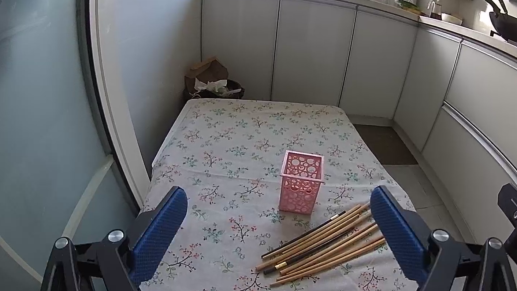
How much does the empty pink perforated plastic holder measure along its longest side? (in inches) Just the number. 4.8
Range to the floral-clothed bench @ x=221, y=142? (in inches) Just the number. 23.5
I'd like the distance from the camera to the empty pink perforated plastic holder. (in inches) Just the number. 14.9
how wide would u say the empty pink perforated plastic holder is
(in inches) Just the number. 2.7
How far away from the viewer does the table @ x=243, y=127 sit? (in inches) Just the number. 26.5
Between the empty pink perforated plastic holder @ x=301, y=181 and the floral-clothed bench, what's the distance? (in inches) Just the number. 11.7
